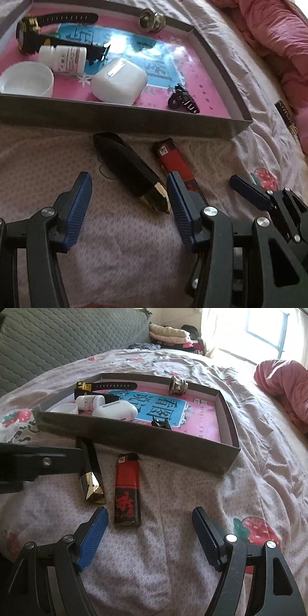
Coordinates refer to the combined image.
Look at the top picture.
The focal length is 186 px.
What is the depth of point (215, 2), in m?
0.722
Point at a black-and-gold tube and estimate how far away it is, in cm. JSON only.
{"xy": [132, 169], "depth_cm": 14.1}
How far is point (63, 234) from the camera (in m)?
0.067
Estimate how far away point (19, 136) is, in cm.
13.2
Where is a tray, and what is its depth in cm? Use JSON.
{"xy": [102, 119], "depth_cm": 14.5}
